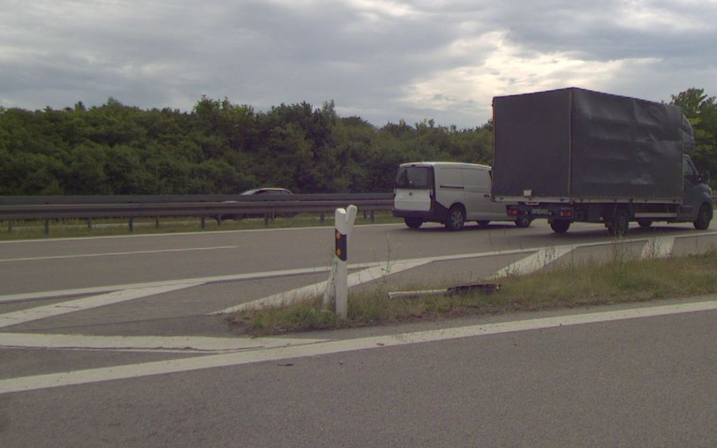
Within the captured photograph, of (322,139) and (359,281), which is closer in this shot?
(359,281)

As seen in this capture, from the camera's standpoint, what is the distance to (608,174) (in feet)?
55.5

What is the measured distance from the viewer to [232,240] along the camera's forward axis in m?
14.3

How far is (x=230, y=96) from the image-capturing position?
46.1 m

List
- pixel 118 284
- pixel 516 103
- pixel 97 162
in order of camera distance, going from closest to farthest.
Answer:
pixel 118 284 → pixel 516 103 → pixel 97 162

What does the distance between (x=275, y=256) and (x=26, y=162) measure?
2594 cm

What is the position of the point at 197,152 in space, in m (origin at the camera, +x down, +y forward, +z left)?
(-4.02, 40.51, 9.25)

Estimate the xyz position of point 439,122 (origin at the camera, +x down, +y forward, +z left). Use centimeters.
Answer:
(-230, 1640, -190)

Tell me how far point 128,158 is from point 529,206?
26.1m

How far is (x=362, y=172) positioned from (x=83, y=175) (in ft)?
67.8

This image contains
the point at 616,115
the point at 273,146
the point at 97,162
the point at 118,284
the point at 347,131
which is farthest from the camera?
the point at 347,131

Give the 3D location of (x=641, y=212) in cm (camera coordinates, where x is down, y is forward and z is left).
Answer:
(-31, 1819, -735)

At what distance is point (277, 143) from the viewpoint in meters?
45.6

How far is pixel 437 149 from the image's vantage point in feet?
53.9

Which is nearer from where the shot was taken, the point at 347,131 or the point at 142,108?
the point at 142,108

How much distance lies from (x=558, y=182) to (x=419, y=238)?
3.50 m

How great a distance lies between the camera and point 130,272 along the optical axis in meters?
9.66

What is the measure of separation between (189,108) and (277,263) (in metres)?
37.6

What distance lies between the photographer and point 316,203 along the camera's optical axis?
21.3m

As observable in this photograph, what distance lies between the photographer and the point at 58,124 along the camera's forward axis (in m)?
37.9

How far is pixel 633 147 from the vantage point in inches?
685

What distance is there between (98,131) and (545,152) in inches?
1197

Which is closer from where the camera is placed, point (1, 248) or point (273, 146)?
point (1, 248)
